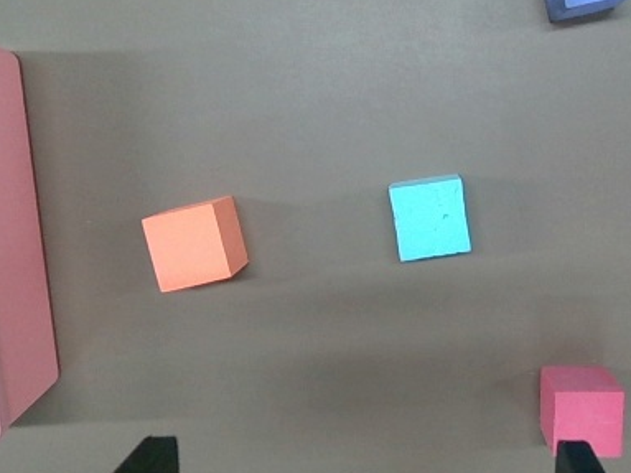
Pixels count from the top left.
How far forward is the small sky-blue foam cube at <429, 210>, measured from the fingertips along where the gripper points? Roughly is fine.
14 inches.
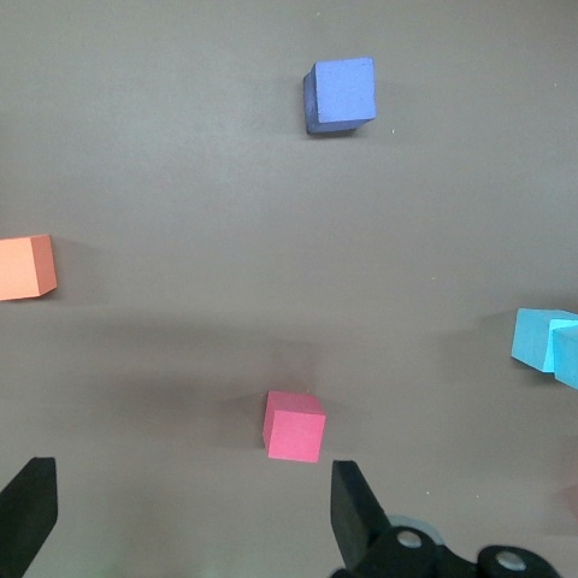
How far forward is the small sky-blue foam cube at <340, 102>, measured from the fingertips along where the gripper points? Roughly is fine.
13 inches.
